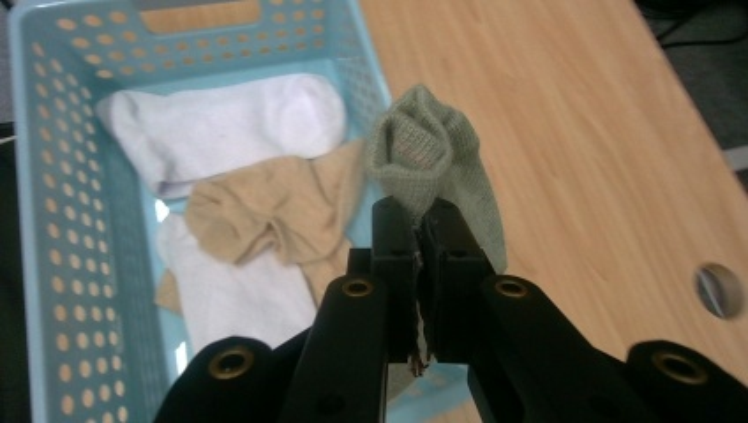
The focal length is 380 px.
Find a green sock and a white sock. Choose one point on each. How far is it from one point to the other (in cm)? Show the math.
Green sock: at (422, 161), depth ≈ 11.4 cm
White sock: at (191, 136), depth ≈ 29.1 cm
Difference across the image ≈ 15.9 cm
Depth difference = 29.1 − 11.4 = 17.7 cm
Distance = √(difference across the image² + depth difference²) = √(15.9² + 17.7²) = 23.8 cm
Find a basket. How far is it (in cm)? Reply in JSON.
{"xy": [108, 349], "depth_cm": 22.9}
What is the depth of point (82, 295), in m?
0.217
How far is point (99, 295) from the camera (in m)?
0.233
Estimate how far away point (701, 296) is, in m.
0.335
